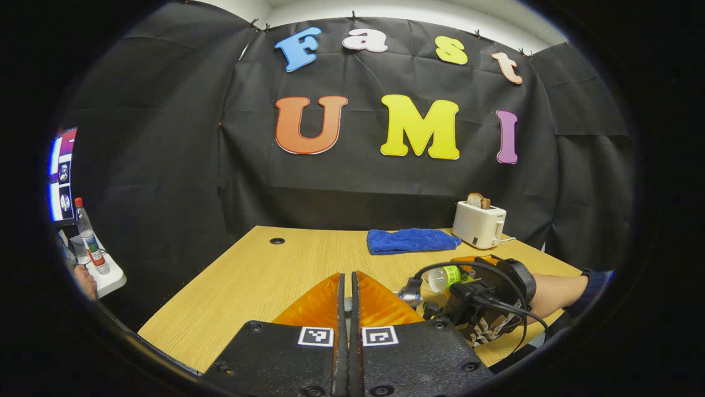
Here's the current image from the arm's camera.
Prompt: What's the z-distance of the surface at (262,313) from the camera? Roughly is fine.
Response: Around 278 mm

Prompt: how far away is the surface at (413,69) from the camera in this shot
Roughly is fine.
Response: Around 687 mm

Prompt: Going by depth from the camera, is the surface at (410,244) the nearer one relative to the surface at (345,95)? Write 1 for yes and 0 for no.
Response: 1

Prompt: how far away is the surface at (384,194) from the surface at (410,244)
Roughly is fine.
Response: Around 252 mm

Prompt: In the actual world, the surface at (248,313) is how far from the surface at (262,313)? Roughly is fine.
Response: Around 28 mm

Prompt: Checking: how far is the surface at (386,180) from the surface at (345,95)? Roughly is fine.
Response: Around 451 mm

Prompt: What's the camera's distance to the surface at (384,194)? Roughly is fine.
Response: Around 760 mm

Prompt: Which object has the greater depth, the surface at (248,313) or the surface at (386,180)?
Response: The surface at (386,180)

